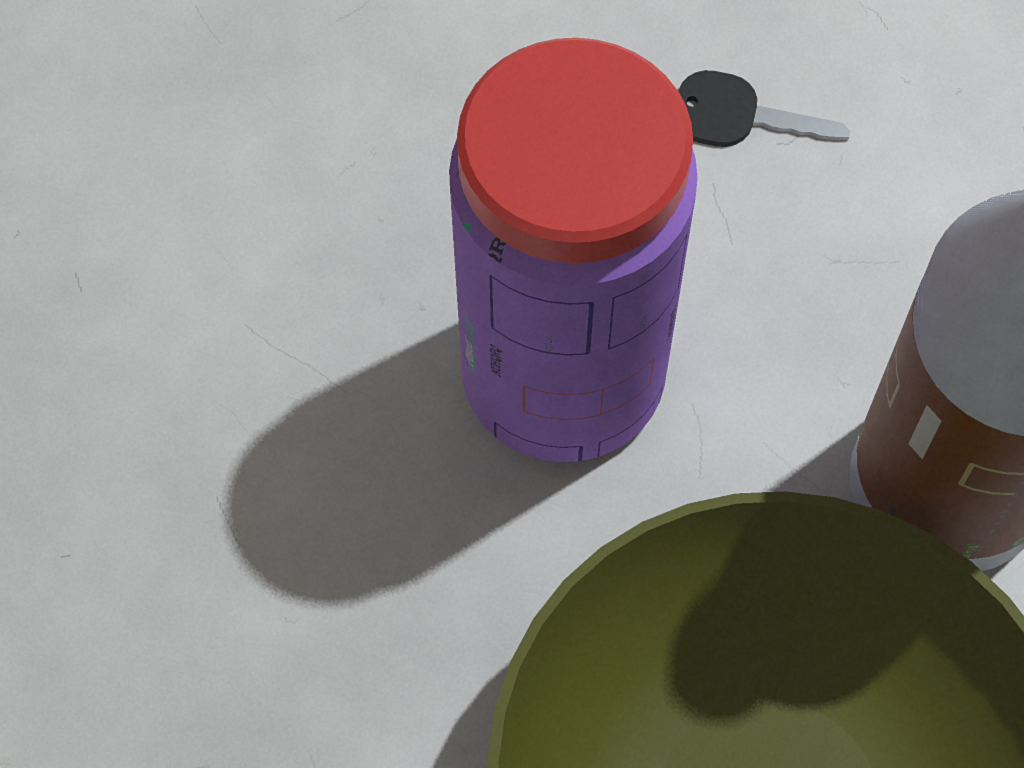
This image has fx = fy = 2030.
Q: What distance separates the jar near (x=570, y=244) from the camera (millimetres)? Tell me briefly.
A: It's about 490 millimeters away.
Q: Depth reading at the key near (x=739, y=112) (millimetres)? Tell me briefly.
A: That's 668 millimeters.
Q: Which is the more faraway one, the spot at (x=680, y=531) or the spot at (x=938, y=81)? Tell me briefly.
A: The spot at (x=938, y=81) is the more distant one.
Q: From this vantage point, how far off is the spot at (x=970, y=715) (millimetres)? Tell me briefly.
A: Looks like 571 millimeters.
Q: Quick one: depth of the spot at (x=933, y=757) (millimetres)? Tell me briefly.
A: I'd estimate 576 millimeters.
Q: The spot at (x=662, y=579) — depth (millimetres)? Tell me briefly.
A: 578 millimeters.
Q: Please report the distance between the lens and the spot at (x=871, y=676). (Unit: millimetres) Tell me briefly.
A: About 586 millimeters from the camera.
